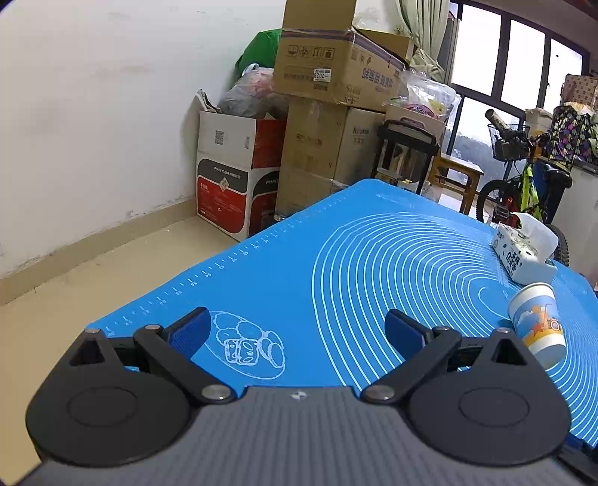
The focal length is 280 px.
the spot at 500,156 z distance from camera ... 1.18 meters
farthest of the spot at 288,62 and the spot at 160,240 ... the spot at 160,240
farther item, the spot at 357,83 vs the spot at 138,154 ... the spot at 138,154
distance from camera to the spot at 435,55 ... 1.35 meters
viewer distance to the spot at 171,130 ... 1.01 meters
